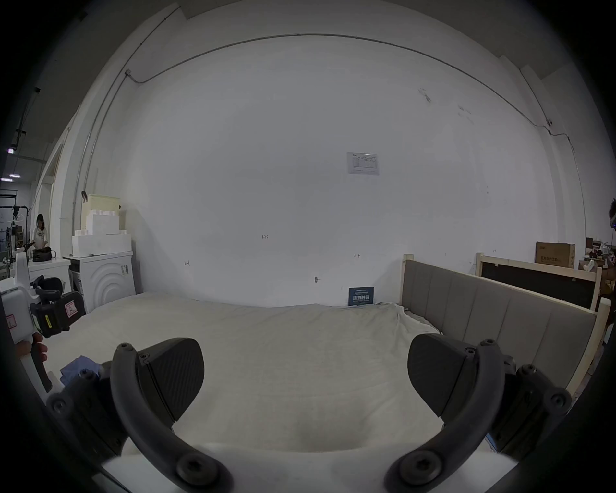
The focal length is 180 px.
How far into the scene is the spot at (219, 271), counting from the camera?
The depth is 121.7 centimeters.
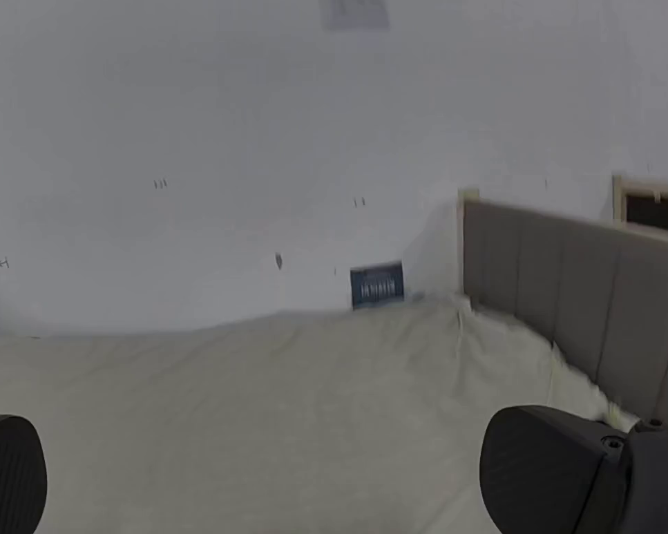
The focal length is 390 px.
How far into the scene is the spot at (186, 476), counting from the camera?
The depth is 54.7 centimeters.
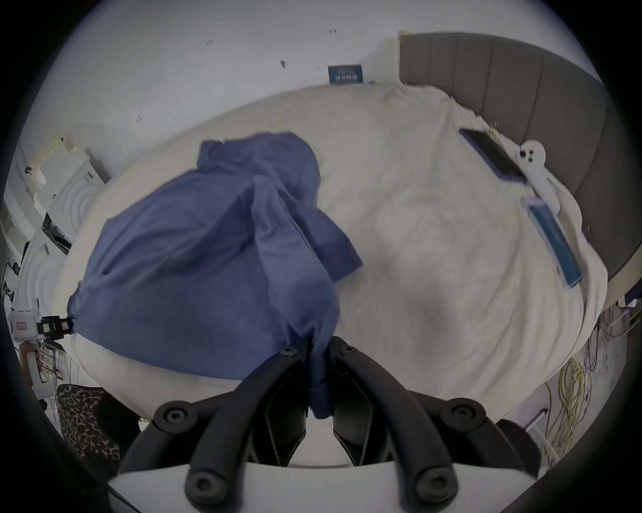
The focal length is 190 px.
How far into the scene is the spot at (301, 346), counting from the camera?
The depth is 9.5 centimeters.
